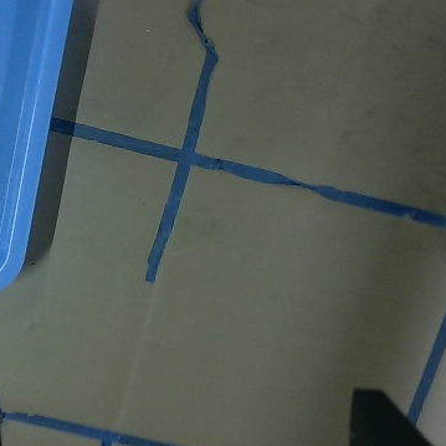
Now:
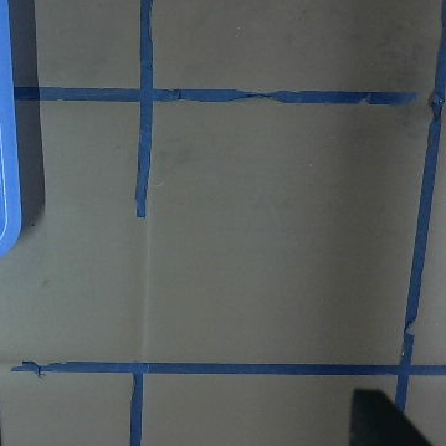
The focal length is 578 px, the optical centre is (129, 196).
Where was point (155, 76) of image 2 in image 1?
[200, 140]
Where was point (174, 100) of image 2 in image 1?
[213, 169]
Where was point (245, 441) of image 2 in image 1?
out of view
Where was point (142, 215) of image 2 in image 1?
[150, 280]
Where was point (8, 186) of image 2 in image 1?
[19, 221]
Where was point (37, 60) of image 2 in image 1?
[81, 94]
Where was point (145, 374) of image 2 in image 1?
[115, 444]
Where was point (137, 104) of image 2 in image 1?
[174, 164]
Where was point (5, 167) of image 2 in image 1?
[21, 200]
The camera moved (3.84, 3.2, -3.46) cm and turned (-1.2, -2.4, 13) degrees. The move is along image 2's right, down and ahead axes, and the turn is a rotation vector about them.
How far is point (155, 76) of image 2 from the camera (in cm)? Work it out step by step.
Match in image 1: (200, 140)
Lens distortion: small
Without the rotation = (200, 140) rotated by (1.2, 2.4, -13) degrees = (209, 110)
Shift in x = 209 - 155 = 54 px
Pixels from centre = 209 - 129 = 80 px
Depth = (focal length * move right - pixels from centre * move ahead) / shift = (578 * 3.84 - 80 * (-3.46)) / 54 = (2219.52 - (-276.8)) / 54 = 2496.32 / 54 = 46.2 cm
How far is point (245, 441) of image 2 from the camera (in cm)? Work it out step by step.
Match in image 1: out of view, so can't triangulate
Depth: about 52.7 cm
